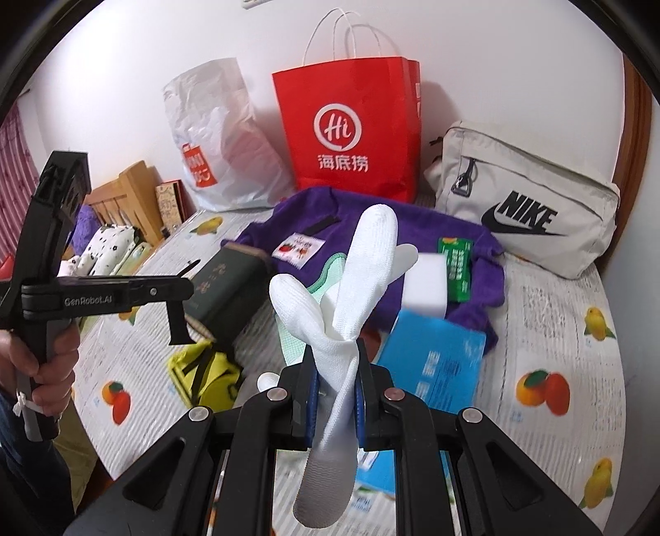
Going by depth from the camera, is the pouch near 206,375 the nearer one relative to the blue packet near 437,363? no
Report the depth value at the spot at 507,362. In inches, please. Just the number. 8.8
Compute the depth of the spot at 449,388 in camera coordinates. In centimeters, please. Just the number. 16.7
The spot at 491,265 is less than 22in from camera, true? yes
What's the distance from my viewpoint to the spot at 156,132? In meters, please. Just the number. 0.611
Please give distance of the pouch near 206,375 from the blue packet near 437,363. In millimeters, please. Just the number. 233
